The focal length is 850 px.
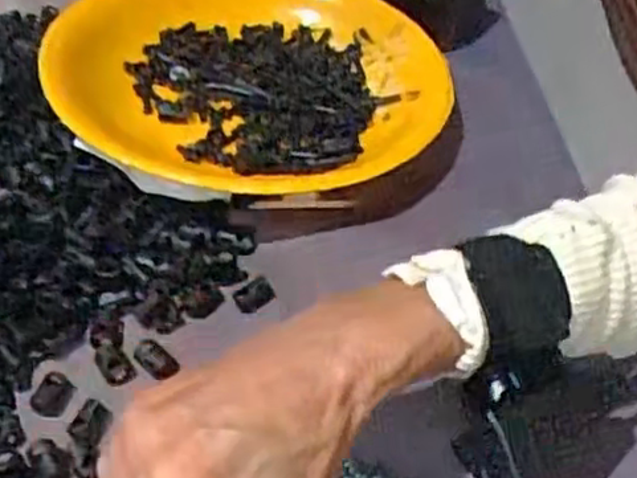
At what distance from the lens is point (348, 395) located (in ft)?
0.946

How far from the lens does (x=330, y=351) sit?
0.296m

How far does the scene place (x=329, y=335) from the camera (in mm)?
303

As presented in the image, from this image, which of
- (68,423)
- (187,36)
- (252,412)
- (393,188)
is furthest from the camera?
(187,36)

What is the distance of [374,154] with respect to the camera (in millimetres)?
503

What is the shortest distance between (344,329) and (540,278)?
0.258 ft

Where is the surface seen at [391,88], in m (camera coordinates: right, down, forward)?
(0.047, -0.097, 0.571)

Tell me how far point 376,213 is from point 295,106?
0.092m

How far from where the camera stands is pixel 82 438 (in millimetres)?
377

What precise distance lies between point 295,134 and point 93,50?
0.132 metres

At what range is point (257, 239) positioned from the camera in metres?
0.478

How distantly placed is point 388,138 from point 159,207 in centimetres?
14.4

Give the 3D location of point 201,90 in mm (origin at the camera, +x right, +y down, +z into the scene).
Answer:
(-75, -94, 558)

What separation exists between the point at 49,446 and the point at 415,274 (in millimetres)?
185

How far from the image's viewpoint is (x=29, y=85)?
0.529 m

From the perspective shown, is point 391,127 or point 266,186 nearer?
point 266,186

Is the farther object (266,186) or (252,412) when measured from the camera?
(266,186)

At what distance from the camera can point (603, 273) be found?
329mm

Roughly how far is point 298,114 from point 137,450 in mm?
312

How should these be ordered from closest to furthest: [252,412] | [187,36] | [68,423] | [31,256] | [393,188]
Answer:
[252,412]
[68,423]
[31,256]
[393,188]
[187,36]

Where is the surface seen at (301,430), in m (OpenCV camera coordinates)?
(-0.006, 0.064, 0.278)

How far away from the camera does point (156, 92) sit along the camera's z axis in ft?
1.809

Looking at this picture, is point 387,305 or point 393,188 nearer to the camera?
point 387,305
